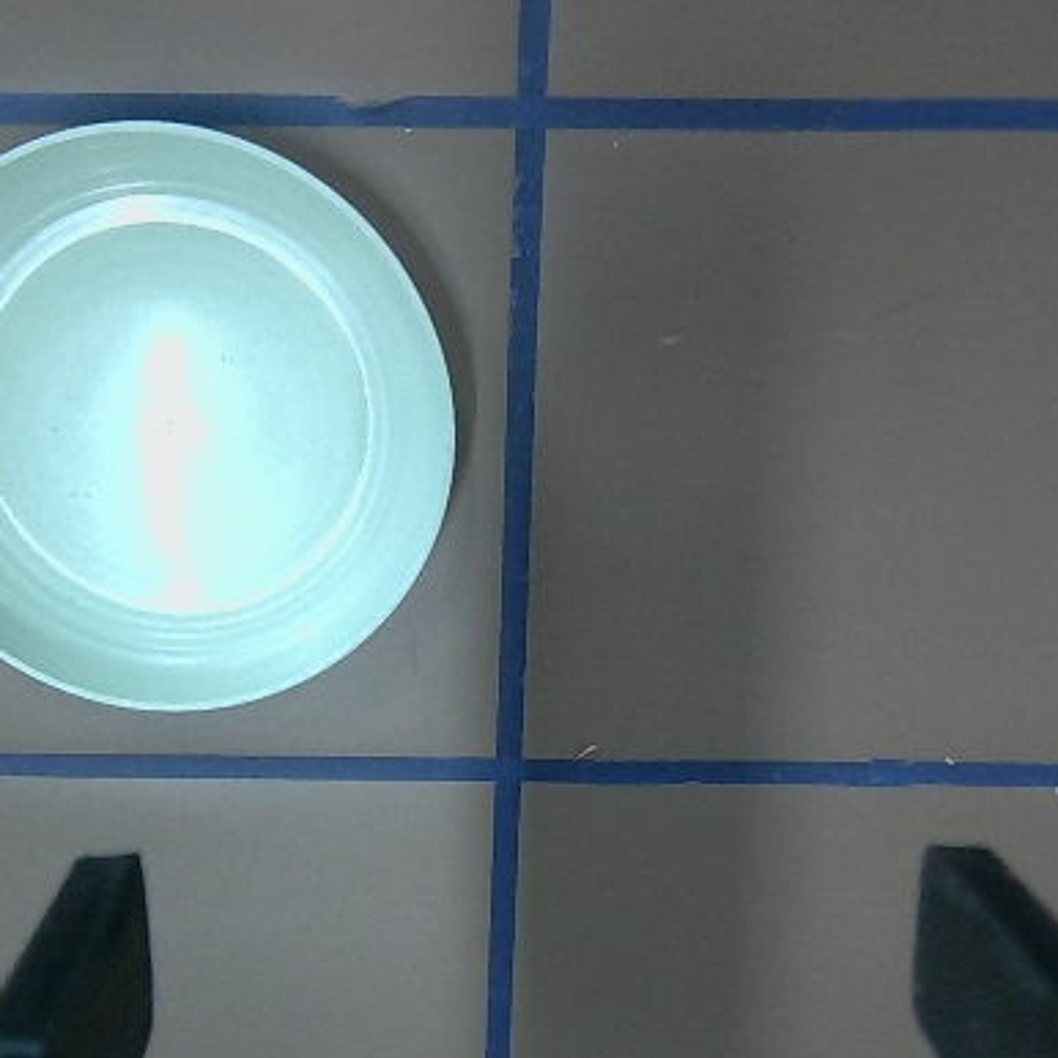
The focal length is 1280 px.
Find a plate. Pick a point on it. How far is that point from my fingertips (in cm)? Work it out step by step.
Where the fingertips would meet: at (531, 875), depth ~ 15.9 cm
Plate: at (157, 401), depth ~ 44.3 cm
Ahead = object depth - fingertip depth = 44.3 - 15.9 = 28.4 cm
Right of the fingertips ~ -10.8 cm
Down from the fingertips ~ -9.5 cm
Total distance = sqrt(ahead**2 + right**2 + down**2) = sqrt(28.4**2 + (-10.8)**2 + (-9.5)**2) = 31.8 cm
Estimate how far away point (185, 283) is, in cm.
43.1
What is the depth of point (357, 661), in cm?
47.7
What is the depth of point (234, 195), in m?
0.416
